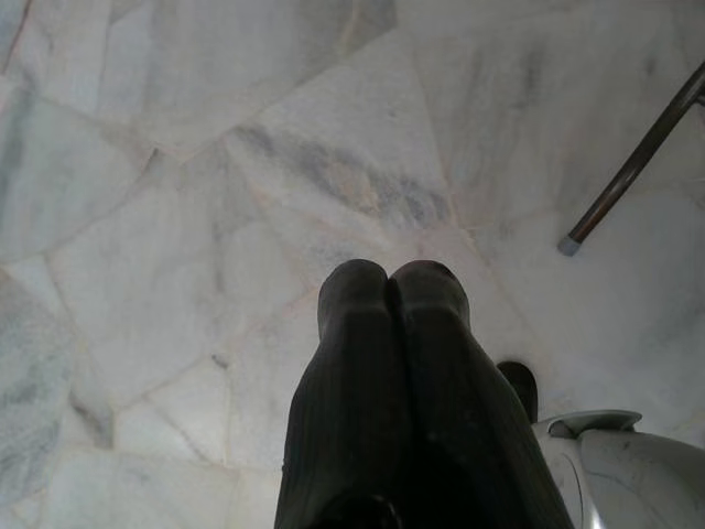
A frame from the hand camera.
quick check: the surface at 560,231 or the table leg @ 633,165 closer to cam?
Answer: table leg @ 633,165
quick check: the surface at 565,304 or the surface at 469,353 closer to cam?
Answer: surface at 469,353
quick check: the surface at 397,281 or the surface at 513,181 closer to cam?
Answer: surface at 397,281
Estimate the camera's range to the surface at 300,254. (Unit: centimetres) Digits only.
Answer: 71.0
